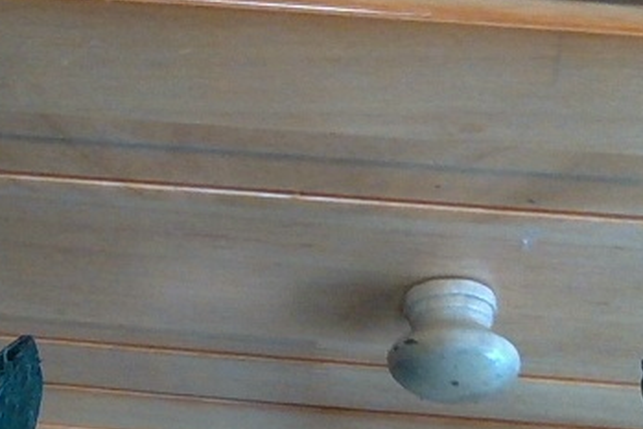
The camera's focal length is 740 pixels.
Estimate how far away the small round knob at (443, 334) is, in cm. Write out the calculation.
Actual size ~ 2.4 cm
Opposite edges: (422, 280), (469, 401)
Size in pixels = sqrt((469 - 422)**2 + (401 - 280)**2) = 130 px
Distance from the camera = focal length * actual size / size in pixels = 740 * 2.4 / 130 = 13.7 cm
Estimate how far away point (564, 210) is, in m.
0.121
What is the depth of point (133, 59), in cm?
10.1
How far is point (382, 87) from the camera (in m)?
0.101
